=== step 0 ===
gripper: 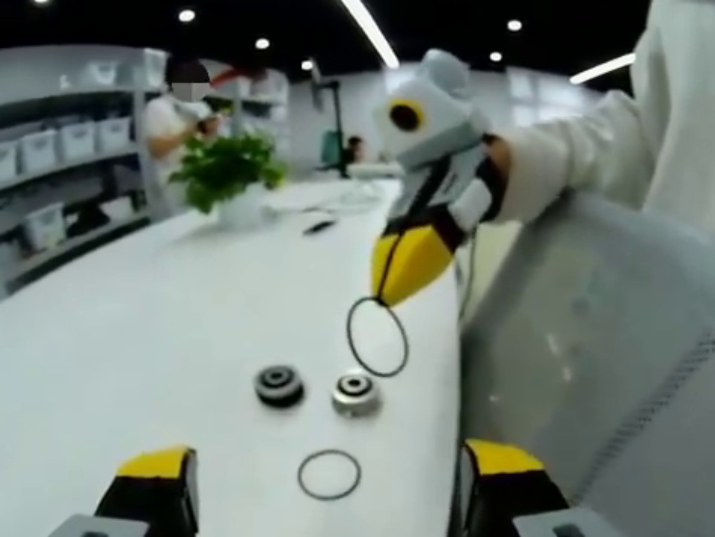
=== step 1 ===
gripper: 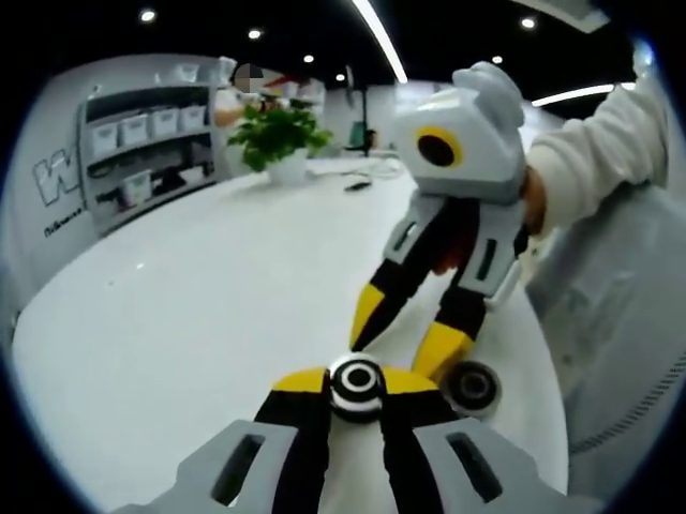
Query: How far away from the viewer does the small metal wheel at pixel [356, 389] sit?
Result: 11 centimeters
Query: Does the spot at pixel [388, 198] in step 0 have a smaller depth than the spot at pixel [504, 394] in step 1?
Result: Nope
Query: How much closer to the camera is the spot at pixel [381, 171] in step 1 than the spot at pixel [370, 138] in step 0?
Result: 381 centimeters
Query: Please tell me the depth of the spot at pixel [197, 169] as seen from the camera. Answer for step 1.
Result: 194 centimeters
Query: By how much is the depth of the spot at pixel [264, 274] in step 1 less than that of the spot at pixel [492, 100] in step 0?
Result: 395 centimeters
